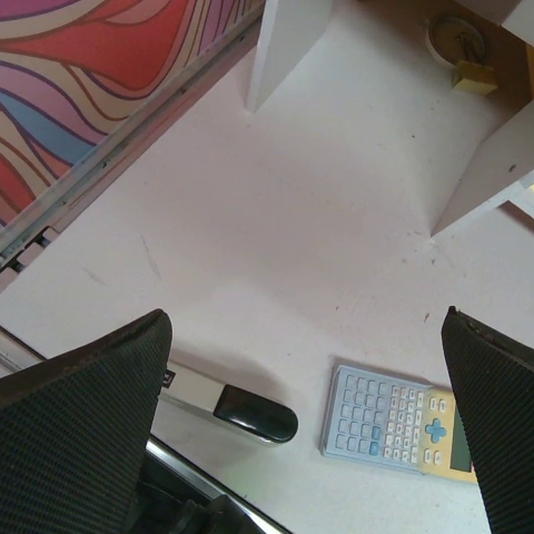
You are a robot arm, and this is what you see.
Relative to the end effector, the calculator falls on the right.
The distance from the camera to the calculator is 395 millimetres.
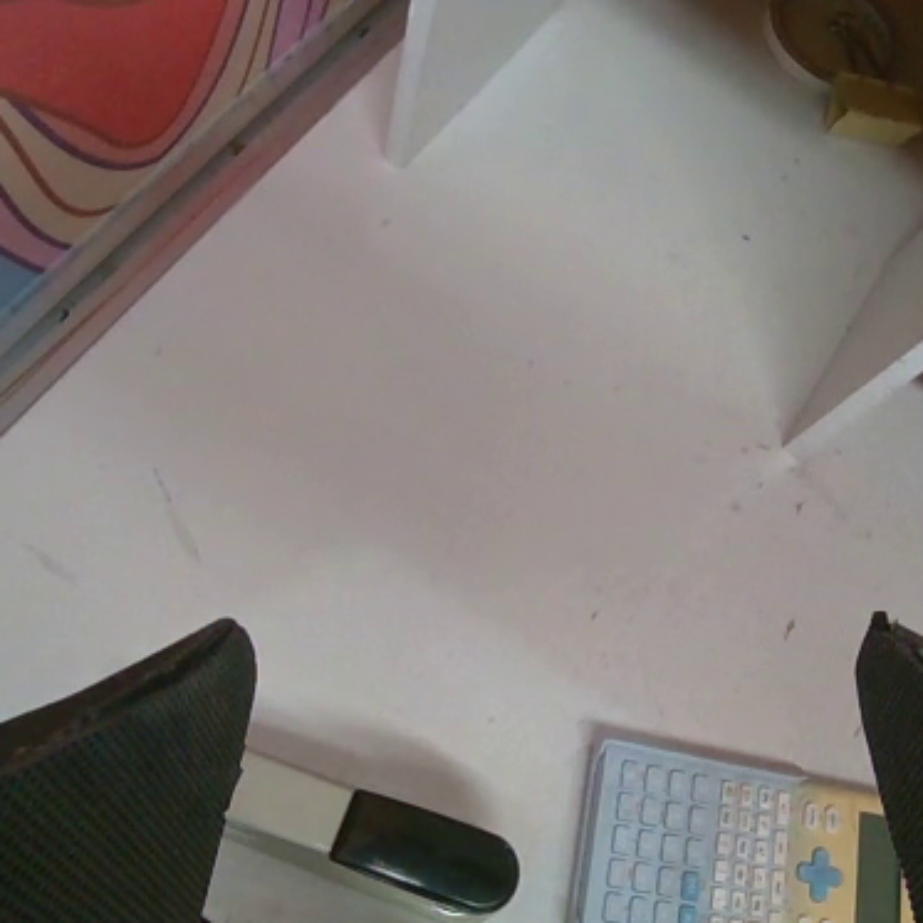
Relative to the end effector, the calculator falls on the right.
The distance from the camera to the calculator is 400 millimetres.
